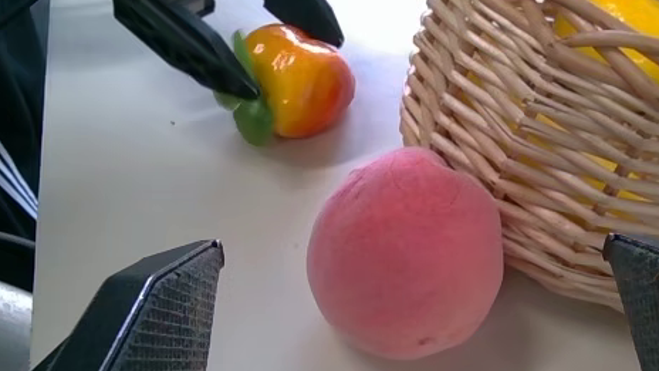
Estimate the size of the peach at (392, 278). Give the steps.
Physical size ≈ 6.8 cm
Edge pixels: (350, 342), (462, 174)
Size in pixels = √((462 - 350)² + (342 - 174)²) = 202 px
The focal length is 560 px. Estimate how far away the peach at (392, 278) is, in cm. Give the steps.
Depth = focal length · physical size / size in pixels = 560 · 6.8 / 202 = 18.9 cm
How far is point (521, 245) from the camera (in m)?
0.216
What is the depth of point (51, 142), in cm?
28.7
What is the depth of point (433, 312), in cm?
18.3
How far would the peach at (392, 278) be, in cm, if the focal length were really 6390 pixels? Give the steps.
Depth = focal length · physical size / size in pixels = 6390 · 6.8 / 202 = 215.1 cm
